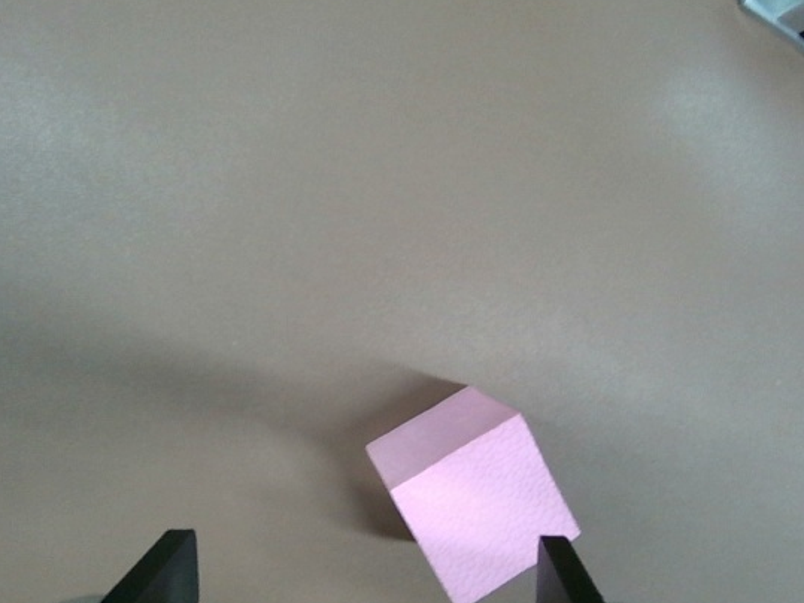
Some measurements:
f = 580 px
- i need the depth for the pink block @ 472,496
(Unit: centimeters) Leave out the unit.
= 22.6
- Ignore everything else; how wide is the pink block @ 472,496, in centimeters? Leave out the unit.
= 6.0
